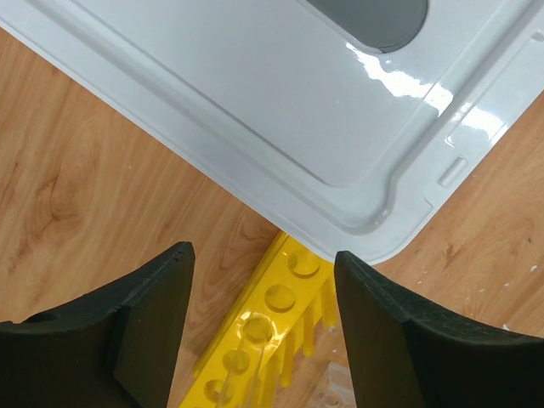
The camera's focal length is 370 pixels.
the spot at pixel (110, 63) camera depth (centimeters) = 17
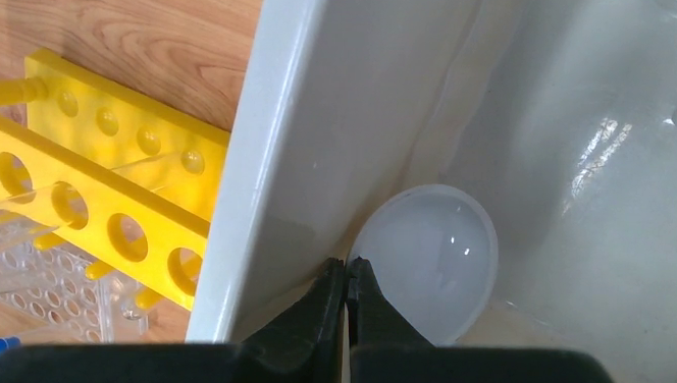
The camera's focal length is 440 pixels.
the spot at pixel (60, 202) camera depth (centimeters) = 20
